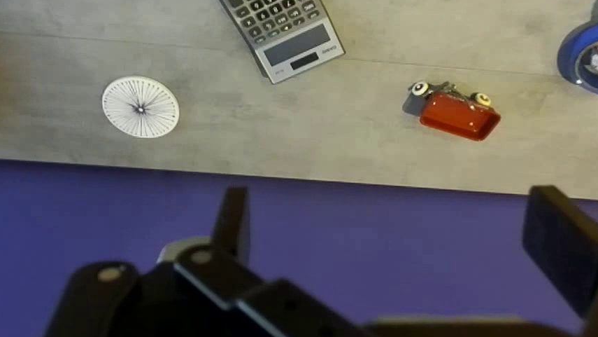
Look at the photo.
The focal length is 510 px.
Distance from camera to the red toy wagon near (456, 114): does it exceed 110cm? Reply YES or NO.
NO
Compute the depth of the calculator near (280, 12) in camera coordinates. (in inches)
Approximately 23.1in
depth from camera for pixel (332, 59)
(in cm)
Approximately 61.9cm
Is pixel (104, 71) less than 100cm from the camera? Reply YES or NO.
YES
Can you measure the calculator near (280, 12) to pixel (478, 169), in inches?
Approximately 15.8in
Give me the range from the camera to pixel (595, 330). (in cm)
Approximately 8.6cm
